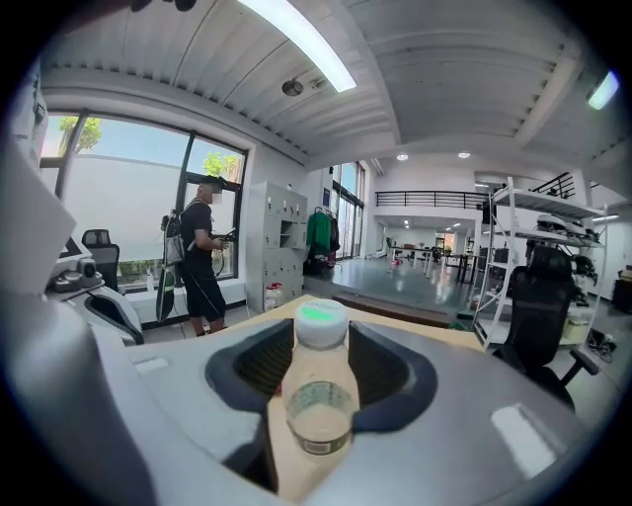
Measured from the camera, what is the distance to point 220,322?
1126 millimetres

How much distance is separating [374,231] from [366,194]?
5.289 feet

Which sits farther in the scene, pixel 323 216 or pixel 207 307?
pixel 323 216

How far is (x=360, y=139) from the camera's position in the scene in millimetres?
2105

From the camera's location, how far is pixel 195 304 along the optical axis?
3.448 feet

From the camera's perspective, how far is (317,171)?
3278 millimetres

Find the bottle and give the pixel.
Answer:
(318, 400)

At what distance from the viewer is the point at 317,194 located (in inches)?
133.67

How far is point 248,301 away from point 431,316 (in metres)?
2.644

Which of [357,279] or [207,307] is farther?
[357,279]

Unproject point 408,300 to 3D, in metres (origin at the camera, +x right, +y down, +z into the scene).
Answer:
(1.358, 0.763, 2.082)

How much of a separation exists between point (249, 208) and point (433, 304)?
3.107 m

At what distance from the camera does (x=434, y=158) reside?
4.750 meters

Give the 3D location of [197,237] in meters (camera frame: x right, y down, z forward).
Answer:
(-0.880, -0.102, 0.893)

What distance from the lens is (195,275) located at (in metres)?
0.946

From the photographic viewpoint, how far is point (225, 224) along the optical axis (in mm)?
2132

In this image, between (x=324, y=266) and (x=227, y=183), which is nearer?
(x=227, y=183)

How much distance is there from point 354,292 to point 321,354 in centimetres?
262.0
